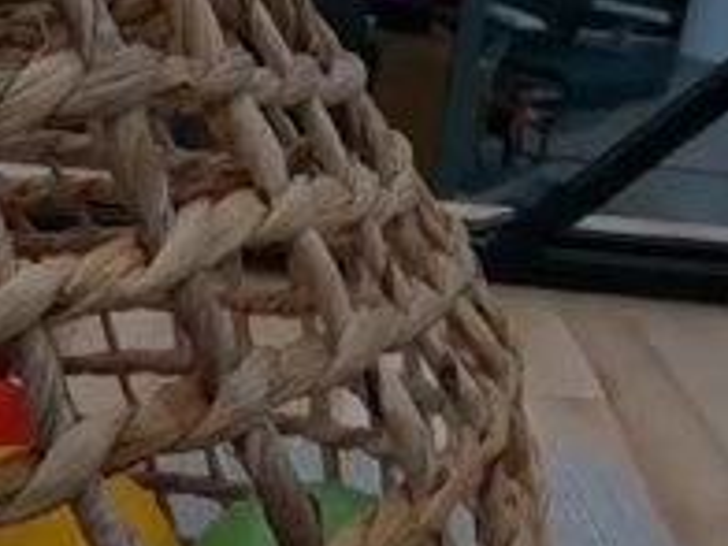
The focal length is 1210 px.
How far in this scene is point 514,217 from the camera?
0.787 meters

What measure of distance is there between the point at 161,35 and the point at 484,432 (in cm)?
8.2

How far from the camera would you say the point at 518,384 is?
0.723 feet

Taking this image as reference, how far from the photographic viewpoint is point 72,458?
0.485 feet

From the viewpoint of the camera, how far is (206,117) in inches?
6.97

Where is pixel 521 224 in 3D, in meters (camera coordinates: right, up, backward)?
(0.097, 0.028, -0.785)

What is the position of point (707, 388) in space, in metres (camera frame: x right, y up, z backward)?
(0.179, -0.062, -0.652)

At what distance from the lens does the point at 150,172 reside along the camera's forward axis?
0.533 ft

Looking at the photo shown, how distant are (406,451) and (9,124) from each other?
77mm

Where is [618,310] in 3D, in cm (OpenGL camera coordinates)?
(15.4, -2.5, -75.9)

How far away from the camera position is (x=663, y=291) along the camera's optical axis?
792 millimetres

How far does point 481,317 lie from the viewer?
0.723 ft

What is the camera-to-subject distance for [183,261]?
15.9 cm

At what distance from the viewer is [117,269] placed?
0.517 feet
